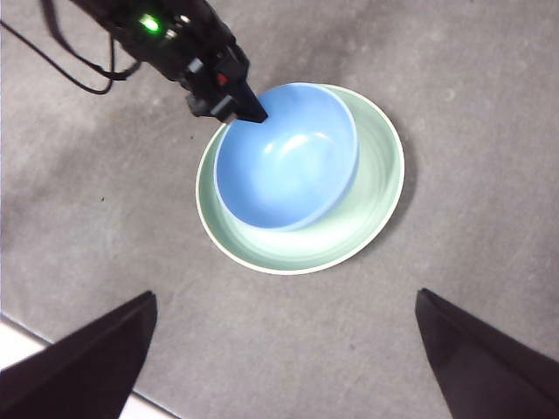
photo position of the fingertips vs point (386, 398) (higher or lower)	Higher.
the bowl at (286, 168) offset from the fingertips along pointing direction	27.7 centimetres.
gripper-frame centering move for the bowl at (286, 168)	0.1 centimetres left, 3.3 centimetres down.
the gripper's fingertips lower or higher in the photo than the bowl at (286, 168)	Lower.
